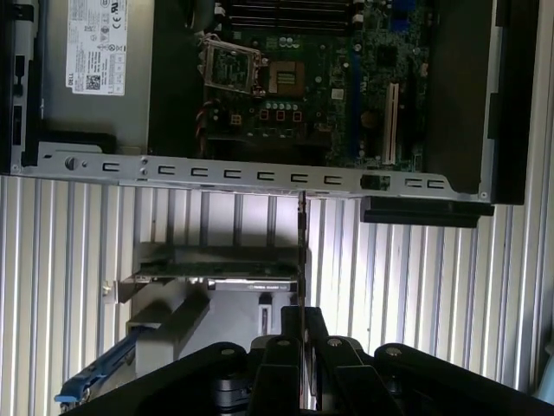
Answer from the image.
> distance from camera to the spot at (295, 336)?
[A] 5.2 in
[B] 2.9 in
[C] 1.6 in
A
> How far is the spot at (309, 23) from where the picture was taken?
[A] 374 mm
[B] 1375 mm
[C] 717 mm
A
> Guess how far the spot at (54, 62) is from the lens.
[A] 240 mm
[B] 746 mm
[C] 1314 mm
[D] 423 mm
A
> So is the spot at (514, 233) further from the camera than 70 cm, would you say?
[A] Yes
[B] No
B
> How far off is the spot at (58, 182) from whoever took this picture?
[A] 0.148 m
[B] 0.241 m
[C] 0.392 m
C
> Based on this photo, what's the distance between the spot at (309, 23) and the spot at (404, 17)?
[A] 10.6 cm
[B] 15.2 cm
A
